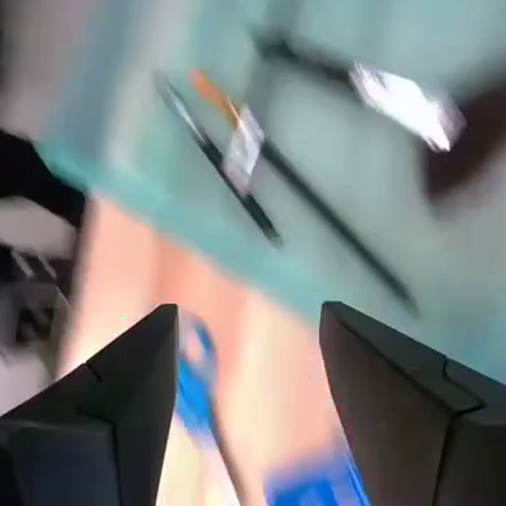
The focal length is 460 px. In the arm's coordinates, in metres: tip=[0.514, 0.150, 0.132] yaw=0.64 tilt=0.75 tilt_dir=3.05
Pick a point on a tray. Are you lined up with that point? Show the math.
Tray: at (132, 85)
Spot straight below the gripper: (394, 315)
Gap right in the picture: about -0.151 m
Gap up in the picture: about 0.144 m
Picture right, in the arm's axes = (cos(yaw), sin(yaw)) = (cos(0.64), sin(0.64)) = (0.802, 0.597)
Picture up, in the arm's axes = (-sin(yaw), cos(yaw)) = (-0.597, 0.802)
Move = gap right * picture right + gap up * picture up = -0.151 * (0.802, 0.597) + 0.144 * (-0.597, 0.802) = (-0.207, 0.025) m
Target = tip + move = (0.514, 0.150) + (-0.207, 0.025) = (0.307, 0.175) m
Length of the move = sqrt((-0.207)^2 + 0.025^2) = 0.209 m
Lined up (within 0.02 m)? 0.209 >= 0.02, so no
